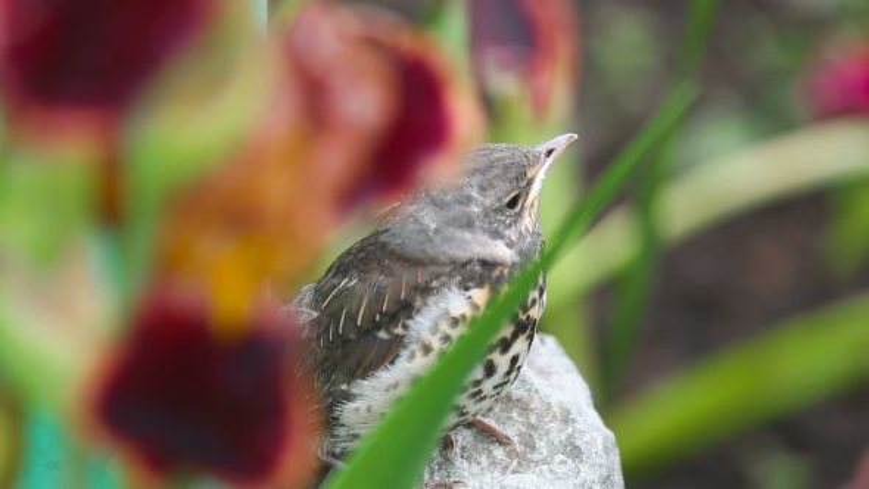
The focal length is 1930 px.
<question>How far from the camera would you say the bird at 430,293 is? Answer in cm. A rough figure will do.</question>
<answer>70 centimetres</answer>
<question>How far from the camera would you say the spot at pixel 386,340 is? Answer in cm. A rough figure will do.</question>
<answer>70 centimetres</answer>
<question>How far from the camera would you say the spot at pixel 161,111 is? Answer in cm. A rough figure will do.</question>
<answer>47 centimetres</answer>
<question>How far from the camera would you say the spot at pixel 170,335 is? Answer in cm. A rough figure will do.</question>
<answer>51 centimetres</answer>
<question>How far from the camera would you say the spot at pixel 55,389 is? Answer in cm. A rough figure will do.</question>
<answer>49 centimetres</answer>
<question>Q: distance between the spot at pixel 55,389 and the bird at 430,293? Answer in cm. A rough figure will do.</question>
<answer>23 centimetres</answer>
